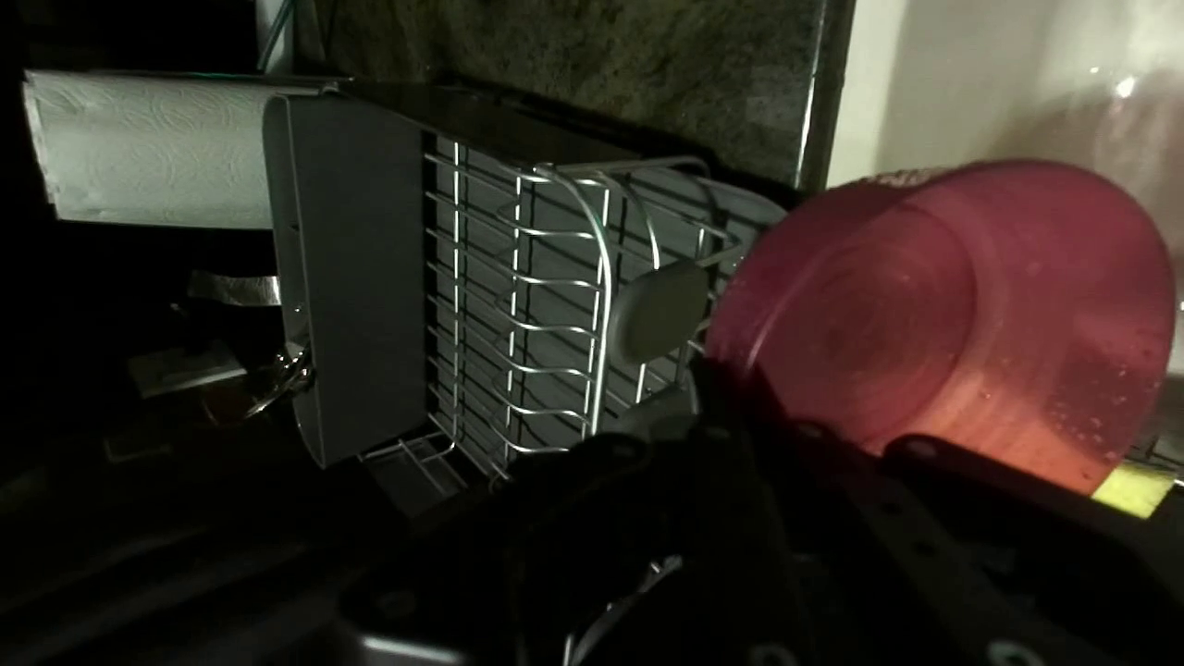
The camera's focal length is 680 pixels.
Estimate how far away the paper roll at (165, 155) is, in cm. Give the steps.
Actual size ≈ 13.2 cm
Endpoints: (162, 225), (170, 78)
Size in pixels = sqrt((170 - 162)^2 + (225 - 78)^2) = 147 px
Depth = focal length * actual size / size in pixels = 680 * 13.2 / 147 = 61.1 cm
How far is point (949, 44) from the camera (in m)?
0.327
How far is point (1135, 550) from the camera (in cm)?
9.5
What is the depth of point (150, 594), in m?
0.448
